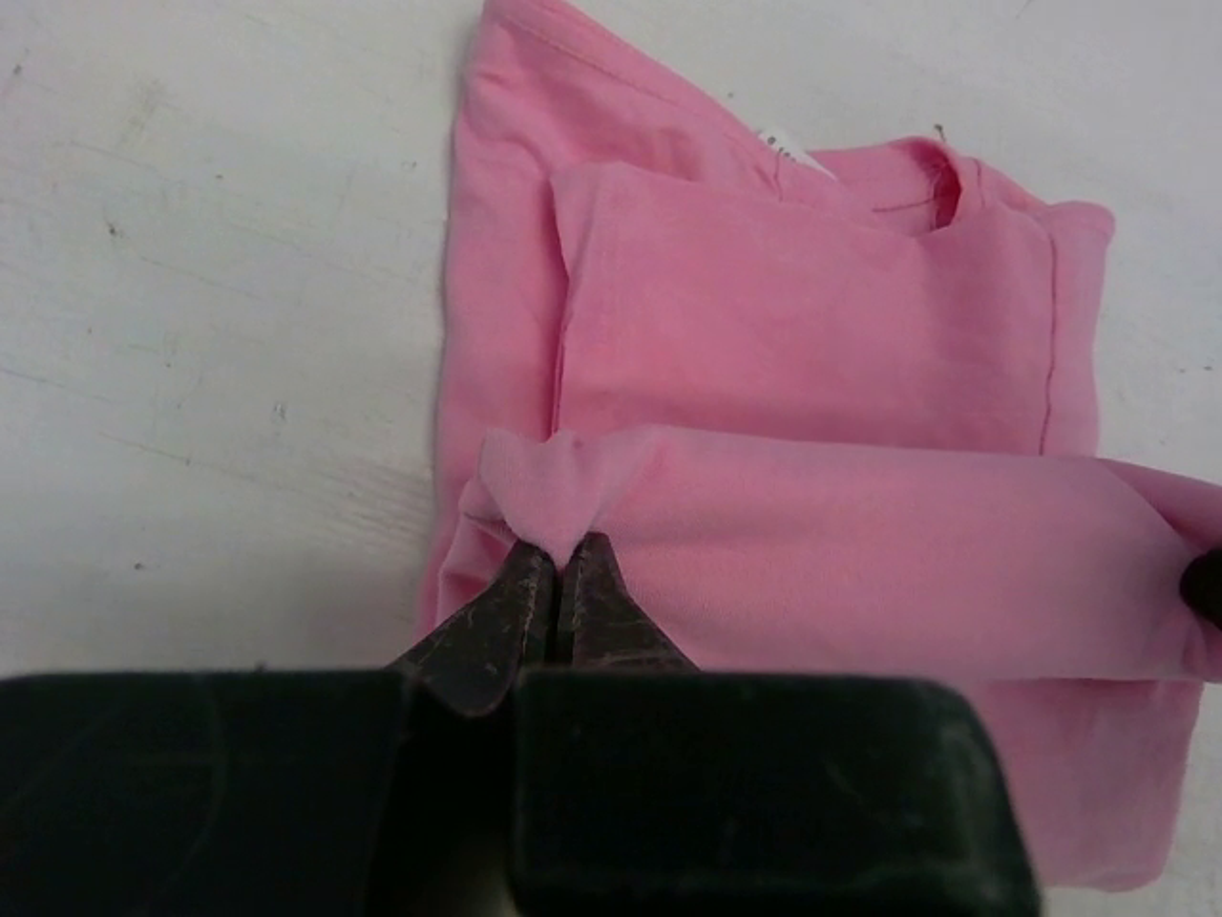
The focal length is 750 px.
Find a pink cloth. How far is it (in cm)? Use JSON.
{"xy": [808, 383], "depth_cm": 24.3}
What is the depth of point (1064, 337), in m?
0.261
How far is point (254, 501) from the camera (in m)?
0.198
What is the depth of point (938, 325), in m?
0.258
